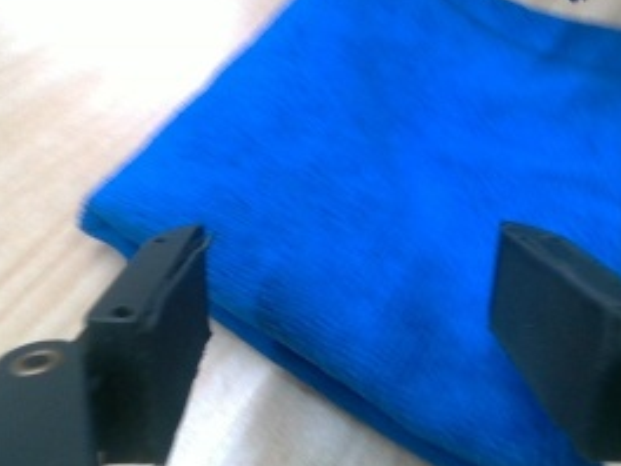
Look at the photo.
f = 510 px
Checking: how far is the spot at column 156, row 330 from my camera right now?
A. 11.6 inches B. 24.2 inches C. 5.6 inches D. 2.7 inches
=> D.
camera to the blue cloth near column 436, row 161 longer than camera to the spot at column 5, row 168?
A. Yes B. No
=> B.
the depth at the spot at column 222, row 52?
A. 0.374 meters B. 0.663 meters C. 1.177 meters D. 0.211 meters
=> D.
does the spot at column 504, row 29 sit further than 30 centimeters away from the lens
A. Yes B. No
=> B.
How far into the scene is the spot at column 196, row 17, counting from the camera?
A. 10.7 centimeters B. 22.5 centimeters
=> B.
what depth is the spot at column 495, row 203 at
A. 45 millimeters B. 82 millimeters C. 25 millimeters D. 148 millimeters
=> D.
